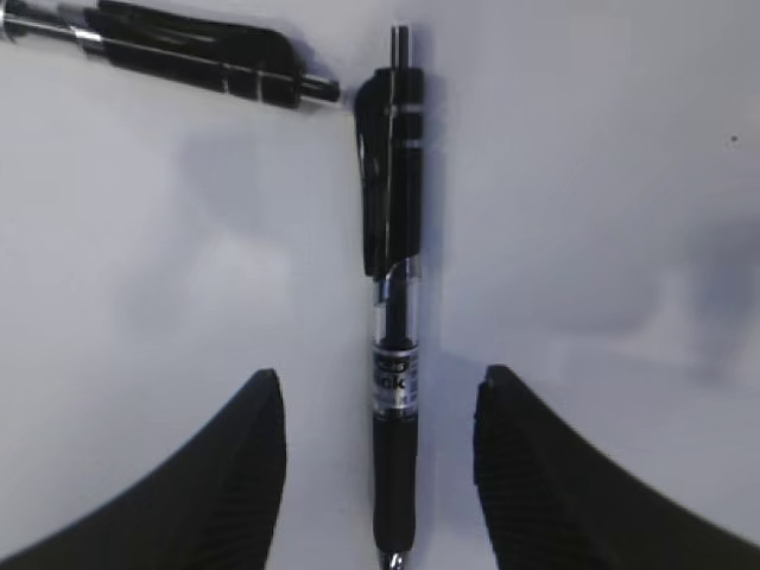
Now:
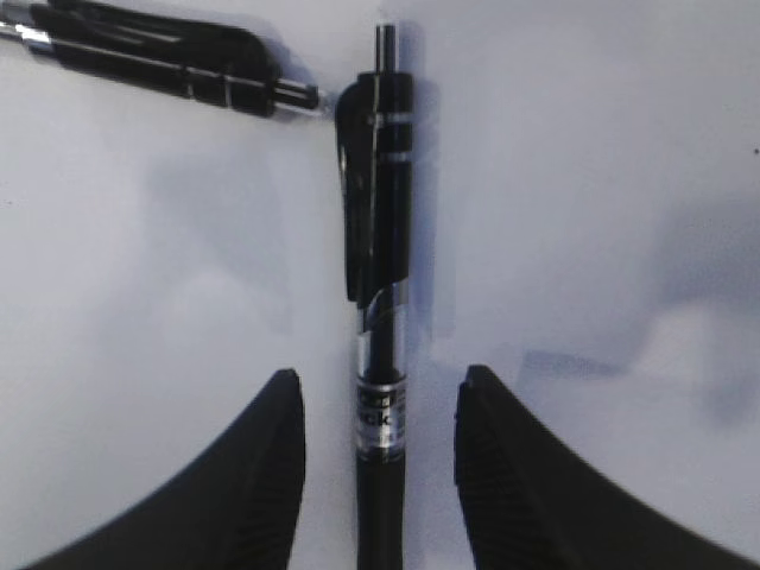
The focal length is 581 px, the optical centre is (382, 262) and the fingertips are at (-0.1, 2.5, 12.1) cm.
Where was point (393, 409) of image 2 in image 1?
[407, 373]
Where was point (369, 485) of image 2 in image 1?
[385, 443]
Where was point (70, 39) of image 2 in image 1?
[121, 39]
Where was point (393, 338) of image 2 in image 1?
[407, 309]
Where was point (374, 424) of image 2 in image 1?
[390, 387]
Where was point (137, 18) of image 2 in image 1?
[174, 20]
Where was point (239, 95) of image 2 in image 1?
[269, 89]
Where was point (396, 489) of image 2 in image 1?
[409, 448]
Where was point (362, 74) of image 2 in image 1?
[379, 69]
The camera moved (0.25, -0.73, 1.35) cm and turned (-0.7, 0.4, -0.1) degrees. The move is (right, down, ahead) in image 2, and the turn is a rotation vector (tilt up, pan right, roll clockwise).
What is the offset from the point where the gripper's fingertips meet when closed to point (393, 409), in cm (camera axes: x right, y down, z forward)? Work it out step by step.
Match in image 1: (407, 373)
Lens distortion: small
Without the rotation = (407, 373) rotated by (0.7, -0.4, 0.1) degrees = (403, 366)
Disparity in y = 366 - 409 = -43 px
Pixels from centre = 366 - 262 = 104 px
Depth = (focal length · move down - pixels from centre · move ahead) / disparity = (581 · (-0.73) - 104 · 1.35) / (-43) = (-424.13 - 140.4) / (-43) = -564.53 / (-43) = 13.1 cm
Right of the camera = (x - centre x) · depth / focal length = (393 - 382) · 13.1 / 581 = 0.2 cm
Down from the camera = (y - centre y) · depth / focal length = (409 - 262) · 13.1 / 581 = 3.3 cm
Offset = (right, down, depth) - fingertips = (0.2, 3.3, 13.1) - (-0.1, 2.5, 12.1) = (0.3, 0.8, 1.0) cm
Between the fingers? maybe
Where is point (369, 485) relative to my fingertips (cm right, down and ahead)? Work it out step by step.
Match in image 1: (385, 443)
Lens distortion: small
Without the rotation = (385, 443) rotated by (0.7, -0.4, 0.1) degrees = (381, 435)
Disparity in y = 435 - 485 = -50 px
Pixels from centre = 435 - 262 = 173 px
Depth = (focal length · move down - pixels from centre · move ahead) / disparity = (581 · (-0.73) - 173 · 1.35) / (-50) = (-424.13 - 233.55) / (-50) = -657.68 / (-50) = 13.2 cm
Right of the camera = (x - centre x) · depth / focal length = (369 - 382) · 13.2 / 581 = -0.3 cm
Down from the camera = (y - centre y) · depth / focal length = (485 - 262) · 13.2 / 581 = 5.1 cm
Offset = (right, down, depth) - fingertips = (-0.3, 5.1, 13.2) - (-0.1, 2.5, 12.1) = (-0.2, 2.6, 1.1) cm
Between the fingers? no
